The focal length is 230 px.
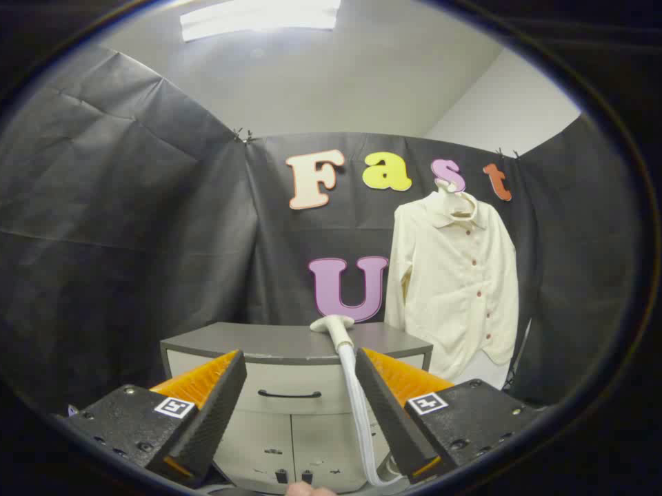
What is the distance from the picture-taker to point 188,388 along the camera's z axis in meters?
0.075

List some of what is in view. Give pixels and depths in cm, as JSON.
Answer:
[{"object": "cream button-up shirt", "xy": [454, 282], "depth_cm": 53.6}, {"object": "grey cabinet", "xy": [273, 342], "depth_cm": 42.5}, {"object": "dark handle", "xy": [289, 395], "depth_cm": 31.6}]

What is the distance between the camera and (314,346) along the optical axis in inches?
15.96

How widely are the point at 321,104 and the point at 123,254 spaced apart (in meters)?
2.307

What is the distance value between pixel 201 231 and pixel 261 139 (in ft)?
2.354

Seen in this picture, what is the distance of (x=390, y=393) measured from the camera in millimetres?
86

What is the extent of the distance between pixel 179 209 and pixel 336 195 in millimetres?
644

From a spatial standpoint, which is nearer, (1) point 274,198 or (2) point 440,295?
(2) point 440,295

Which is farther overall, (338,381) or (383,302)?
(383,302)

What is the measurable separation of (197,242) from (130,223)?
10.30 inches

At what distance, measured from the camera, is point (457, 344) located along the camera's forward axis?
47.0cm

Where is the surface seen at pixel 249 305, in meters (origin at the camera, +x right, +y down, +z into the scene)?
(-0.315, 0.258, 0.812)

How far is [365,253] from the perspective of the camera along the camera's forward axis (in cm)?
92.0

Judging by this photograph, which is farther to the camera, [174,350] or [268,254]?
[268,254]

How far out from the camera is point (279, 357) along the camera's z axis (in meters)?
0.331

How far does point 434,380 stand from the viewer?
0.299ft

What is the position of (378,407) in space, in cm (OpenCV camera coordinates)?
(2.8, 9.3, 8.6)

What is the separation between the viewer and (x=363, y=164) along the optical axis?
3.362 feet
